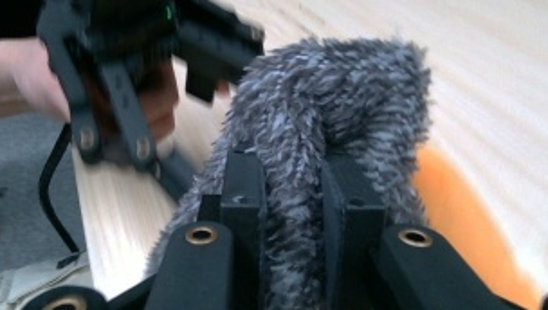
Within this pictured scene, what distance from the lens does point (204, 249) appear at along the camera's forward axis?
63 millimetres

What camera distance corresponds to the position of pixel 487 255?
0.772ft

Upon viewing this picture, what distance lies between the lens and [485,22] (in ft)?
1.338

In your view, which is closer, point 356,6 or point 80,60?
point 80,60

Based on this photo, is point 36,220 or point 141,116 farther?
point 36,220

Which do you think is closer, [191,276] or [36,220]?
[191,276]

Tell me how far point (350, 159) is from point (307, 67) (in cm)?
2.2

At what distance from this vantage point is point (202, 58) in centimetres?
19.1

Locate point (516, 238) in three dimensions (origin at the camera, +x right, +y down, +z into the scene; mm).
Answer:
(142, 49, 241)

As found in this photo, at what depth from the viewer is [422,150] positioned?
29.5cm

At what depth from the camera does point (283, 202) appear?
8.3 cm

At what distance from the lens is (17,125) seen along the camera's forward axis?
4.684 ft

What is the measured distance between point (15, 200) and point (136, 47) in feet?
4.118

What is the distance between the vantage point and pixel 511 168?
27.8 cm

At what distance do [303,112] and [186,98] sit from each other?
298 mm

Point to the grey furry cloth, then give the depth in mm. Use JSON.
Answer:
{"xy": [334, 109], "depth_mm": 87}

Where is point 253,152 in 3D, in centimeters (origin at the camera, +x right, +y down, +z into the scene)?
(-0.5, -0.1, 8.8)

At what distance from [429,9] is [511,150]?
0.214 m
